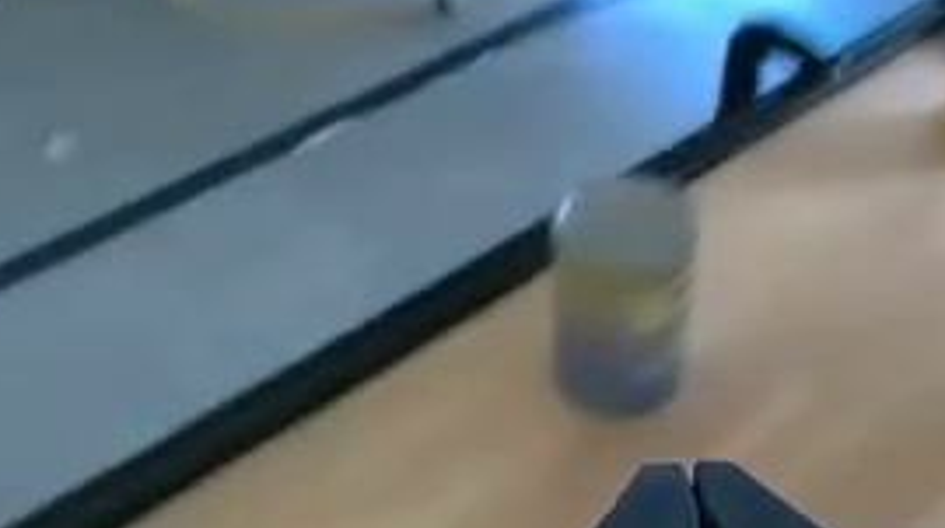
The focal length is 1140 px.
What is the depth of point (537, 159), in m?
2.159
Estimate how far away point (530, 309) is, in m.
0.622
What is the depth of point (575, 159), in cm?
216.2
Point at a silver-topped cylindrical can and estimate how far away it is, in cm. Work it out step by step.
Location: (624, 236)
Edges: (613, 414), (628, 181)
Size in the image = sqrt((628 - 613)**2 + (414 - 181)**2) = 233 px
Real size ~ 11.5 cm
Depth = focal length * real size / size in the image = 1140 * 11.5 / 233 = 56.3 cm
